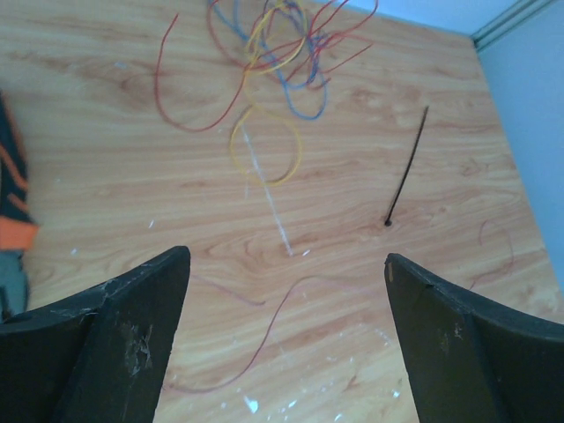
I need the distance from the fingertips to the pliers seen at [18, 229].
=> approx 21.9 centimetres
